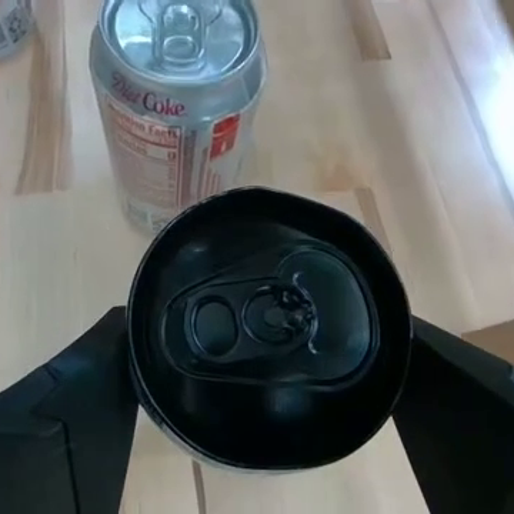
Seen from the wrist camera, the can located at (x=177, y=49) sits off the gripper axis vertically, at 2.6 in up.
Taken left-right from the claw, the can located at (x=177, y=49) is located 1.1 in to the left.
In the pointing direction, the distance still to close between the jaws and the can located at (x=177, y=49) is 2.8 in.
